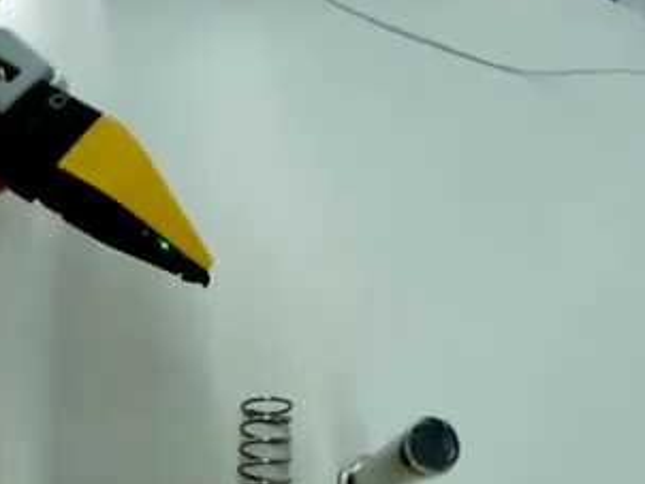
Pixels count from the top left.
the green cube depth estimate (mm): Green cube not found.
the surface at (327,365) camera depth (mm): 142
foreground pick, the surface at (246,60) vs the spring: spring
